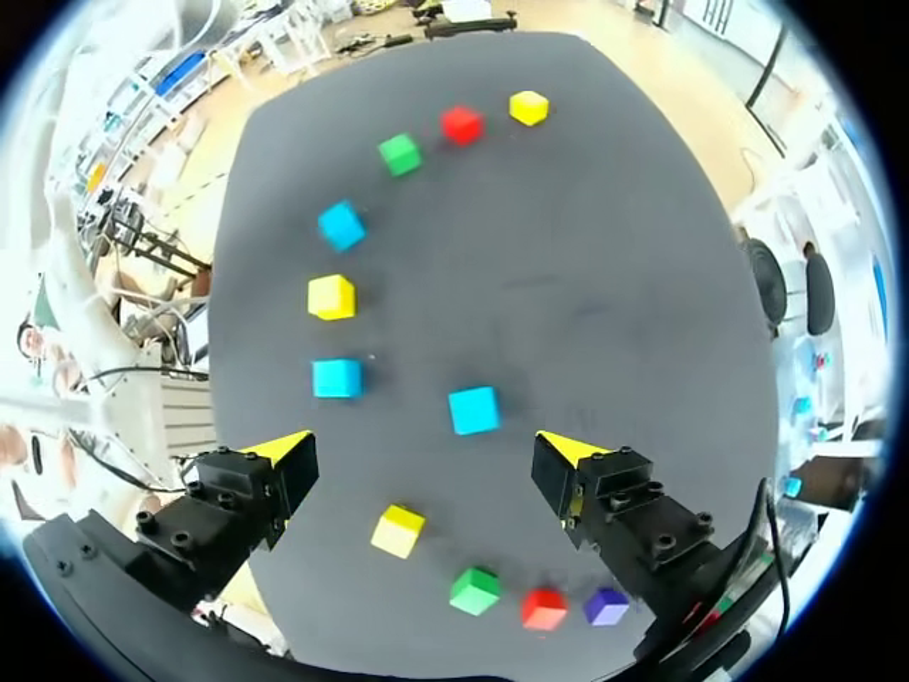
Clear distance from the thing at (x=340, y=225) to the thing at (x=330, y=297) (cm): 3.6 cm
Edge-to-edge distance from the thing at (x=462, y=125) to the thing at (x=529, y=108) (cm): 4.6 cm
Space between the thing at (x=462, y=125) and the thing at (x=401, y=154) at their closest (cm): 4.0 cm
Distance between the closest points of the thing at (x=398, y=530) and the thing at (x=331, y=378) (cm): 9.7 cm
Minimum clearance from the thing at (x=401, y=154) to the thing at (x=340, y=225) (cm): 5.8 cm
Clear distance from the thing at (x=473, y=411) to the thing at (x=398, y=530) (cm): 8.6 cm
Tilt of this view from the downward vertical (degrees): 10 deg
